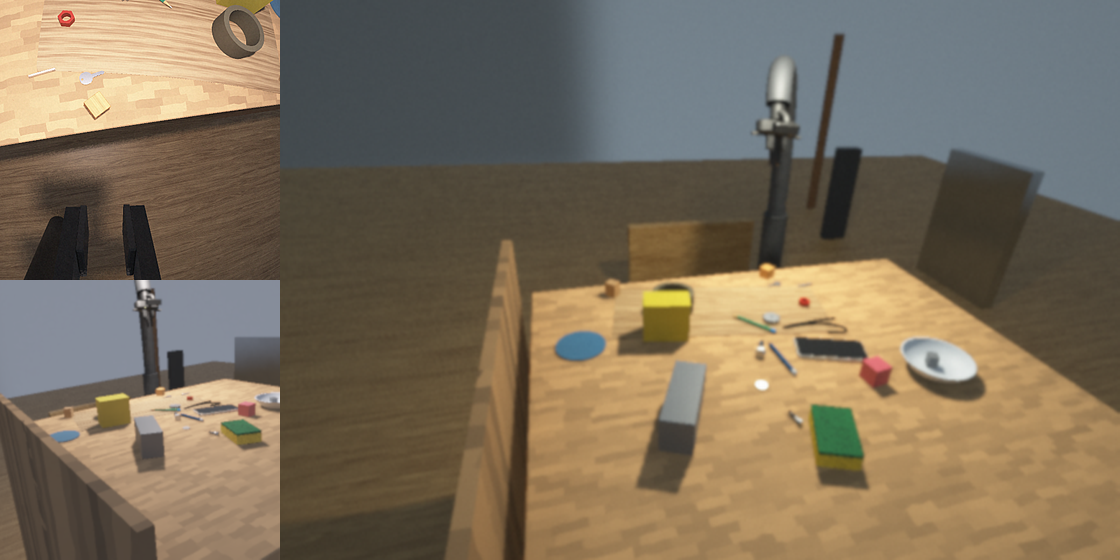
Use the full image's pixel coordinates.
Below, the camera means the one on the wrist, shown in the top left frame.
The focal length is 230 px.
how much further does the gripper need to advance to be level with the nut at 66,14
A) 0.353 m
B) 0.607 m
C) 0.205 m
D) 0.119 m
A)
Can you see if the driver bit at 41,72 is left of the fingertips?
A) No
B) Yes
B)
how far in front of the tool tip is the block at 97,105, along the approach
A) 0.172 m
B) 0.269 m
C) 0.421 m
B)
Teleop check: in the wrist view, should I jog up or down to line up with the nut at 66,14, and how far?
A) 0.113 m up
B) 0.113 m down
A)
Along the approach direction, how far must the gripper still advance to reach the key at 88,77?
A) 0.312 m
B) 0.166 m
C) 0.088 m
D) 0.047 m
A)
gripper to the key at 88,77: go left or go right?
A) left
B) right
A)
